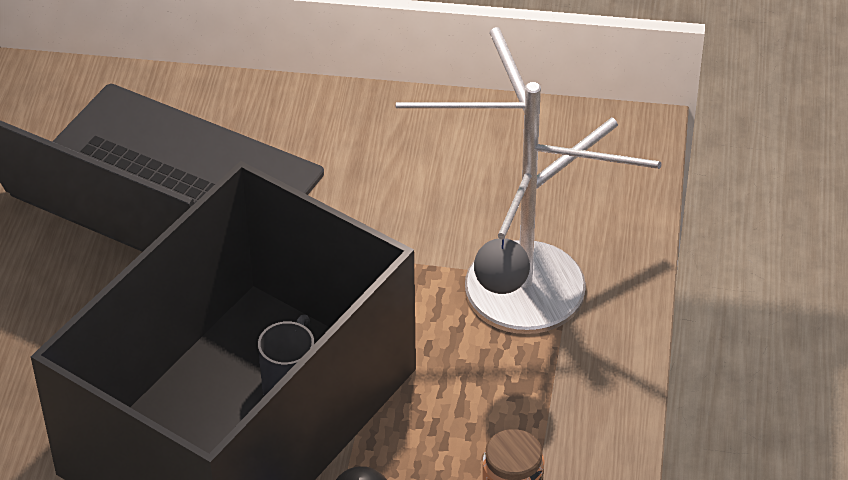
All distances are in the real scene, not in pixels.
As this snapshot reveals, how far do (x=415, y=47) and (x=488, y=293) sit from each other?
0.426m

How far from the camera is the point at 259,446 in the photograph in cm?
242.6

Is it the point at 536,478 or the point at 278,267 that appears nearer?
the point at 536,478

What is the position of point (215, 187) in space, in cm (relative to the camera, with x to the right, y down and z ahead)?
(-25.2, -6.3, 262.3)

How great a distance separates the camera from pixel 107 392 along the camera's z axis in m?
2.606

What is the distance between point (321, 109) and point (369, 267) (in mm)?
477

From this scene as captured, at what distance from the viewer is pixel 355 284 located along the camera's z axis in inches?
104.62

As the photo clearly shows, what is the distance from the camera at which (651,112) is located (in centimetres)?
302.5

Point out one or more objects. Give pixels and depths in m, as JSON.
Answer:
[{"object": "laptop", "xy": [140, 151], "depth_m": 2.962}]

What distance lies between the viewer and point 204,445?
262.8cm

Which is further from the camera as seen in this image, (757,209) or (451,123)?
(757,209)

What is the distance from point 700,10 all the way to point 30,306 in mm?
1910

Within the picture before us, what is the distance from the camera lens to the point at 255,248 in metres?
2.744

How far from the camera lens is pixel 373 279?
262.7cm

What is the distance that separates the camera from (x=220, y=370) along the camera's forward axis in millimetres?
2708

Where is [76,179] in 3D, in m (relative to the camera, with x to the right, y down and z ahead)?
(-0.437, -0.076, 2.732)

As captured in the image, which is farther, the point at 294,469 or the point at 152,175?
the point at 152,175

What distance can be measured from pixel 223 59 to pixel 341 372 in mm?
720
